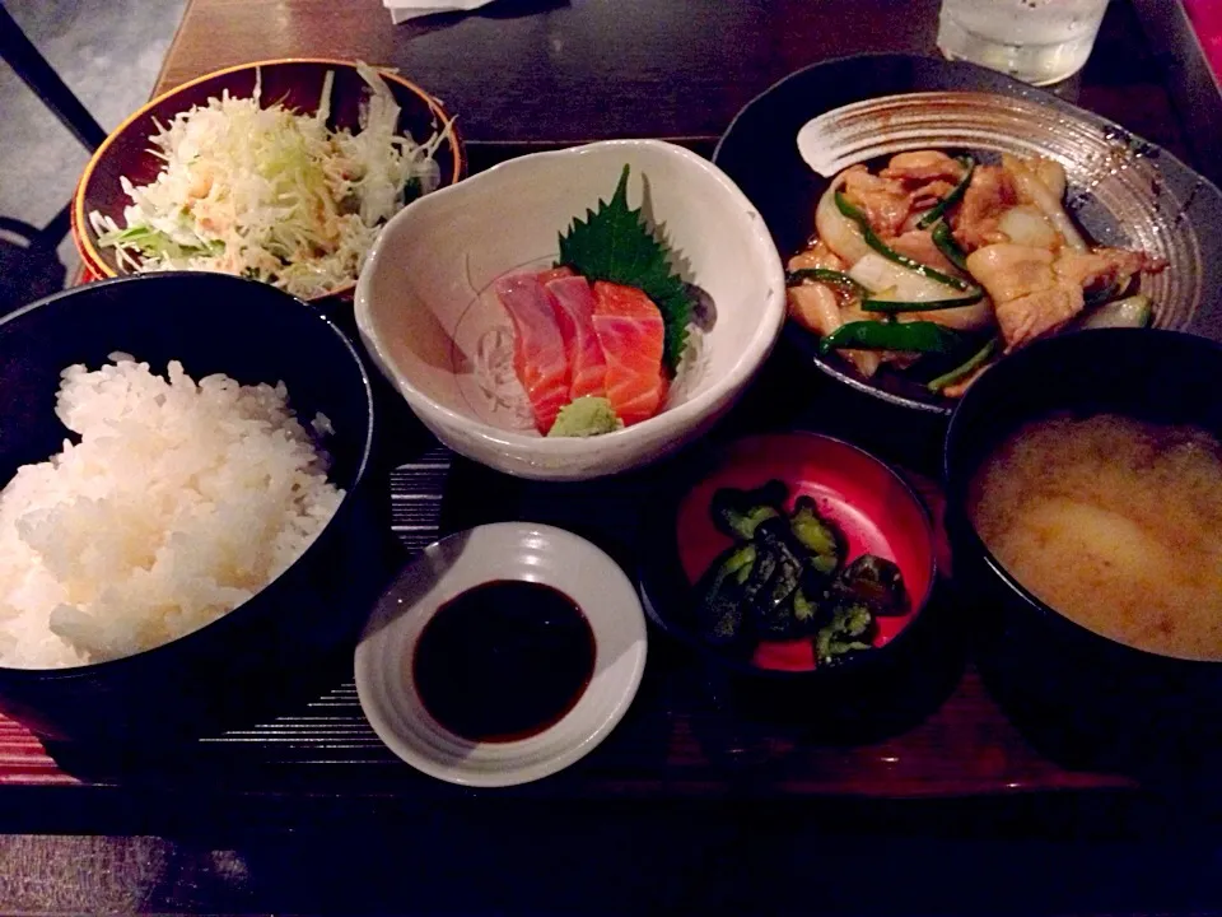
> Okay, and how long is the pork ginger stir fry in meters?
I'd put the pork ginger stir fry at 0.123 m.
> What depth would a depth sensor at the camera report for the shredded cabbage in meters?
Around 0.486 m.
> how long is the thing, the shredded cabbage
In meters, please.
My estimate is 0.126 m.
